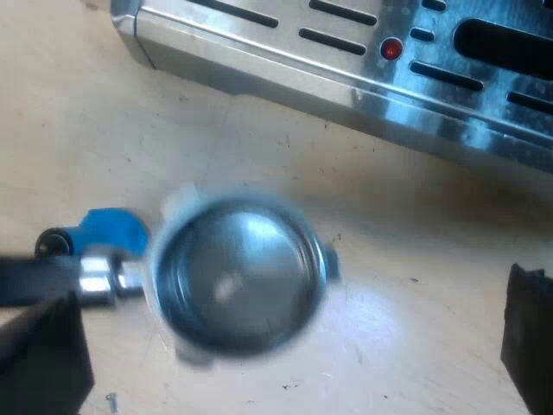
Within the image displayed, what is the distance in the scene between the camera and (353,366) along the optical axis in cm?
32.7

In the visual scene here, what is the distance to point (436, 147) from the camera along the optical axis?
0.932 feet

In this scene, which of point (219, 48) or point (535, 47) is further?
point (219, 48)

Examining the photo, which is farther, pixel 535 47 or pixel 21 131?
pixel 21 131

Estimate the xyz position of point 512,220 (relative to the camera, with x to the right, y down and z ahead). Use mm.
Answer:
(133, 2, 309)

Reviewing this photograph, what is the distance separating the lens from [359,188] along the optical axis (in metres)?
0.327

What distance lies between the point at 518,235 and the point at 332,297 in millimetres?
115

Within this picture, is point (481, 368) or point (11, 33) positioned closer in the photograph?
point (481, 368)

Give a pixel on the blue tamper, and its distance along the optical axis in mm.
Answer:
(111, 231), 332 mm

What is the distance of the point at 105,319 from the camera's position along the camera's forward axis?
36.1 centimetres

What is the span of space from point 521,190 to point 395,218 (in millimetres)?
72

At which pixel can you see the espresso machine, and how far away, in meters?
(346, 69), 0.272 meters

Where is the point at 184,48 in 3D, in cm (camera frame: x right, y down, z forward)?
(-5.5, -9.3, 29.4)

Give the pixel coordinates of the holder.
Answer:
(235,277)

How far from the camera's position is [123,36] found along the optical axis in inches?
12.03

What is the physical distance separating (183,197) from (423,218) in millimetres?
155

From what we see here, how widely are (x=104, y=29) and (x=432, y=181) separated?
9.44 inches

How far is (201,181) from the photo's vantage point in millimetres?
347

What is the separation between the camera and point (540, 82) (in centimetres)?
25.3

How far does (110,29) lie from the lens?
1.181ft
